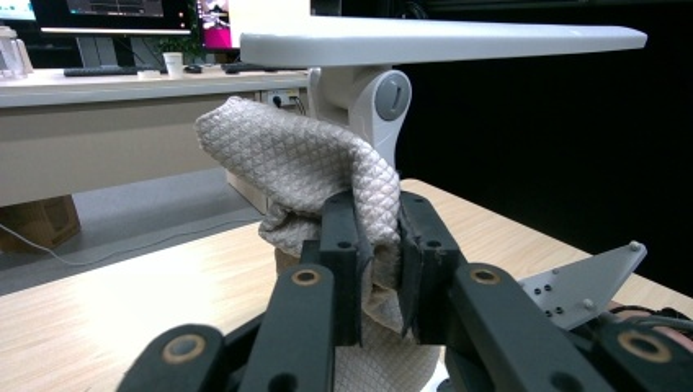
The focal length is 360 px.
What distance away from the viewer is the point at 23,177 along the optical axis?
1297 millimetres

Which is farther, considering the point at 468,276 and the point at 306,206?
the point at 306,206

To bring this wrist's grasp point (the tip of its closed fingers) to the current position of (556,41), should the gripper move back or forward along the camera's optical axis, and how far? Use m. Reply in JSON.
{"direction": "forward", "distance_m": 0.038}

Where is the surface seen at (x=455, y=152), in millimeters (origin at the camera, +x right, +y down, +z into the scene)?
(451, -183, 1468)

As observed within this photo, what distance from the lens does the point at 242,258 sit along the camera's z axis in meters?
0.518

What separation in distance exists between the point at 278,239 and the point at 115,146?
1620mm

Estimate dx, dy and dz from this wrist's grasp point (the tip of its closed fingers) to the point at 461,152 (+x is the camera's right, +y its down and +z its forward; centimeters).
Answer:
(46.1, -18.7, 133.1)

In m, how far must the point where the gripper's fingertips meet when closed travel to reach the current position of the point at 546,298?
0.188

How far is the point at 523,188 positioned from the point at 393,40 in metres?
1.347

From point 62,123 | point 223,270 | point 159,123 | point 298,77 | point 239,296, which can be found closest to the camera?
point 239,296

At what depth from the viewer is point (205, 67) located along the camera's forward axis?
1.799 metres

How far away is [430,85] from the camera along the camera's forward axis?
147.7 cm

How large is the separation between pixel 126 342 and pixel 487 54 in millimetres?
430

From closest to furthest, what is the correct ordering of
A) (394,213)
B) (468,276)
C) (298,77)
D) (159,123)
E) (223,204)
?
1. (468,276)
2. (394,213)
3. (159,123)
4. (298,77)
5. (223,204)

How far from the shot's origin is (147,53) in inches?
72.60

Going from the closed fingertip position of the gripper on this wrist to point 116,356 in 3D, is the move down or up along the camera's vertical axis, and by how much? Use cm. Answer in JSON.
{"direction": "down", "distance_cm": 15.5}

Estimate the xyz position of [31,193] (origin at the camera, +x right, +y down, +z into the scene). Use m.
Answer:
(-1.192, -0.013, 1.334)

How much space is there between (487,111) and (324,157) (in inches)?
53.64

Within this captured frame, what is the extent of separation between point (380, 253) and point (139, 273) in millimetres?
489

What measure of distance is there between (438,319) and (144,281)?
1.595 feet

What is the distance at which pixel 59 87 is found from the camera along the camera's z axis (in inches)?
49.49

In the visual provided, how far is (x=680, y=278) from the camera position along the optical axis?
38.94 inches

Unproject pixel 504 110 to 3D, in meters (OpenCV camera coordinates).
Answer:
(0.565, -0.310, 1.264)

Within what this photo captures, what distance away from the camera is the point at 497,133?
4.268 feet

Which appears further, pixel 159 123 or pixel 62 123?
pixel 159 123

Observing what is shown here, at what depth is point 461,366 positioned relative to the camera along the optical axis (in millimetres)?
68

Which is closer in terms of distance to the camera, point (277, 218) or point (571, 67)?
point (277, 218)
